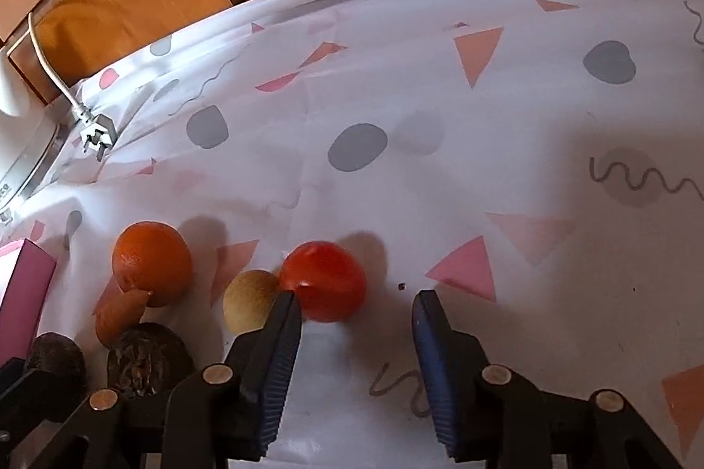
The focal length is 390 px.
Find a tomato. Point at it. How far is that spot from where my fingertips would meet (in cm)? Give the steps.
Where the fingertips would meet: at (358, 304), depth ≈ 12.9 cm
Tomato: at (320, 273), depth ≈ 12.6 cm
Forward = object depth − fingertip depth = 12.6 − 12.9 = -0.3 cm
Right of the fingertips ≈ -1.3 cm
Down from the fingertips ≈ -1.1 cm
Total distance = √(forward² + right² + down²) = √((-0.3)² + (-1.3)² + (-1.1)²) = 1.7 cm
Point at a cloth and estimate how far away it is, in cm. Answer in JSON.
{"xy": [608, 141], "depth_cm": 14.2}
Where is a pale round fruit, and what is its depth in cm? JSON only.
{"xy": [249, 296], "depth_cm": 13.3}
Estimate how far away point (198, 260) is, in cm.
17.5
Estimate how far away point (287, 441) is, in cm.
11.1
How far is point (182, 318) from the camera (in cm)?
15.7
